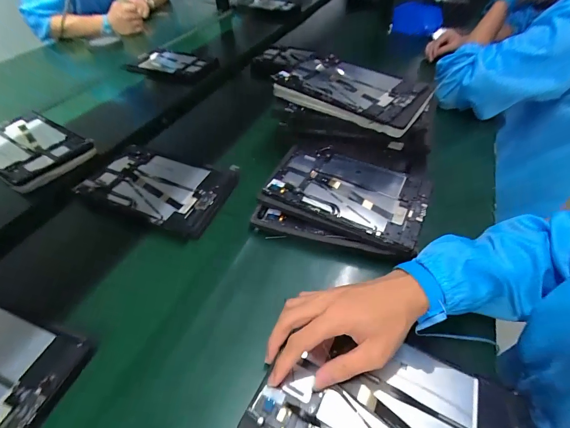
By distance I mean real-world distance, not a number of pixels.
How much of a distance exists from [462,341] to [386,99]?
0.364m

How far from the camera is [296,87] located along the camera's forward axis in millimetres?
515

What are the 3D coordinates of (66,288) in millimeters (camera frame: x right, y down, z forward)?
(-324, 110, 440)

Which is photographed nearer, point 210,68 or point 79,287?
point 79,287

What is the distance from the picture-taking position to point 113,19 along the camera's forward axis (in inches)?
40.00

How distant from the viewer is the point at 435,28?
1046 millimetres

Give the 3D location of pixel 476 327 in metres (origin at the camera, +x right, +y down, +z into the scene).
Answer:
(0.241, 0.143, 0.373)

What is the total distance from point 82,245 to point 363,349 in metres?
0.431

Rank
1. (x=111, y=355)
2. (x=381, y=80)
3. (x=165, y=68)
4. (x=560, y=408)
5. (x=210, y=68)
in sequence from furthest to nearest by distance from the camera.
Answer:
(x=165, y=68) → (x=210, y=68) → (x=381, y=80) → (x=111, y=355) → (x=560, y=408)

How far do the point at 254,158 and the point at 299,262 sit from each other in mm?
260

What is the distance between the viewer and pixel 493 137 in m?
0.687

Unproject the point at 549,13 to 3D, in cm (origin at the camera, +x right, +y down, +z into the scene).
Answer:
(50.0, -37.9, 56.1)

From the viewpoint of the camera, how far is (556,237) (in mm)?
340

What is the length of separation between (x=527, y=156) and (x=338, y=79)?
0.564m

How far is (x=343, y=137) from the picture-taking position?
518mm

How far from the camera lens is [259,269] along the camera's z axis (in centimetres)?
46.3

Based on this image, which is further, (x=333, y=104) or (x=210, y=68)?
(x=210, y=68)

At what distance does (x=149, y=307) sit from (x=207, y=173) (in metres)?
0.246

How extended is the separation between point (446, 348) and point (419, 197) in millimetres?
218

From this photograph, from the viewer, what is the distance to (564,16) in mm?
532

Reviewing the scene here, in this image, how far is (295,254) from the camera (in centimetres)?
46.2

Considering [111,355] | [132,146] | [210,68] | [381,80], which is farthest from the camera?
[210,68]

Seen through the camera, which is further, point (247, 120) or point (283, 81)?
point (247, 120)
